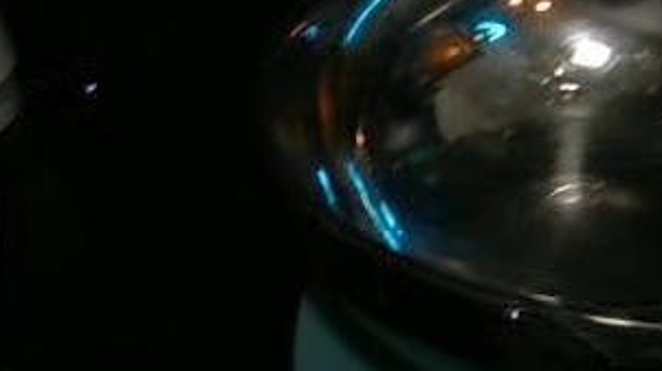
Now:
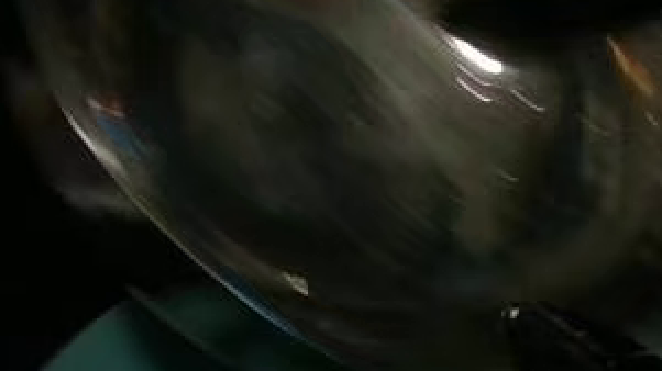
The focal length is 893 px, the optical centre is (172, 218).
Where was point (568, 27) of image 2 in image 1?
out of view
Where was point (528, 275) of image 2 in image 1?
out of view
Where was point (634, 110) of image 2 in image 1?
out of view
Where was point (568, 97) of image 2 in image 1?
out of view
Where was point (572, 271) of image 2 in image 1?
out of view
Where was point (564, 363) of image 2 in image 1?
on the gripper
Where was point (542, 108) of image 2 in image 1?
out of view
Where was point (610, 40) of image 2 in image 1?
out of view
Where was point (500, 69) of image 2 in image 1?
out of view
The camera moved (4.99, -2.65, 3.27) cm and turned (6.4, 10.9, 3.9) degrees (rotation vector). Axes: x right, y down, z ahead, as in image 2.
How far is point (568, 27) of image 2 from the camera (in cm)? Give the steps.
Same point in image 1: out of view, so can't triangulate
Estimated depth ~ 21.9 cm
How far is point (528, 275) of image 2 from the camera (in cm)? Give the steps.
Same point in image 1: out of view, so can't triangulate
Estimated depth ~ 19.5 cm
